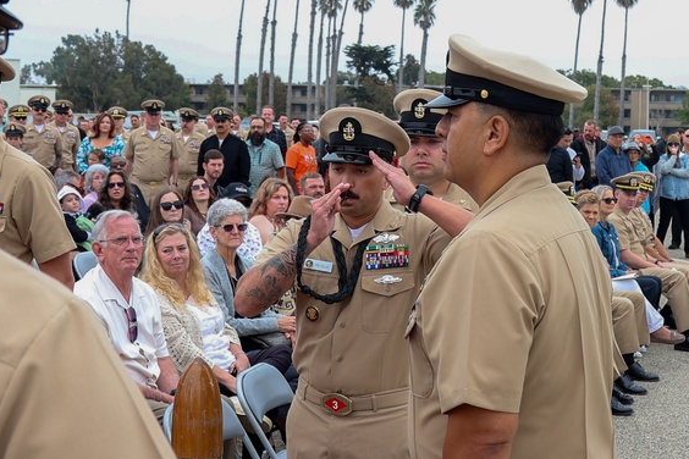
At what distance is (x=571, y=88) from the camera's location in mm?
2741

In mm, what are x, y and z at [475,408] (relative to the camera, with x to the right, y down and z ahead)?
(294, 403, 2385)

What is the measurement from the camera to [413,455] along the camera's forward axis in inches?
107

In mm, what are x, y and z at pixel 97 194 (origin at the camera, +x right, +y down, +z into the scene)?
(-2390, -338, 10045)

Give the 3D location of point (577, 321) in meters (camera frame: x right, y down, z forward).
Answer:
(0.55, 0.22, 2.55)

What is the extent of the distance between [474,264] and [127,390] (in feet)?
5.13

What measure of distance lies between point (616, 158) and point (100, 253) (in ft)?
42.3

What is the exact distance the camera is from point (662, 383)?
31.8 ft

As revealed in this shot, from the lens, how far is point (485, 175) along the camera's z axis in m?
2.74

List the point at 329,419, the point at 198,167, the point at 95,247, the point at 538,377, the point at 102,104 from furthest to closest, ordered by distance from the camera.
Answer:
the point at 102,104, the point at 198,167, the point at 95,247, the point at 329,419, the point at 538,377

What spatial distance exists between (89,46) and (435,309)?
6572 cm

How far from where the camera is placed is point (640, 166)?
66.1 ft

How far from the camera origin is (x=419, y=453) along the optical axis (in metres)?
2.64

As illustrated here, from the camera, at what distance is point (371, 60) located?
71.9 metres

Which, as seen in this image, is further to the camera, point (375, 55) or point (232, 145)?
point (375, 55)

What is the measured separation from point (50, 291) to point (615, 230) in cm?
1113

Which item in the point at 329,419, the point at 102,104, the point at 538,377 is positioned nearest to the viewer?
the point at 538,377

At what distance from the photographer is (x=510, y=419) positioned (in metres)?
2.40

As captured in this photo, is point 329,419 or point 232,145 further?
point 232,145

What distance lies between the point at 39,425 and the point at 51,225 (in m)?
3.58

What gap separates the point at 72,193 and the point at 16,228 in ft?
16.7

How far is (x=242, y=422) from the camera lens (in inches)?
208

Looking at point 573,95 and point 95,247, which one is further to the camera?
point 95,247
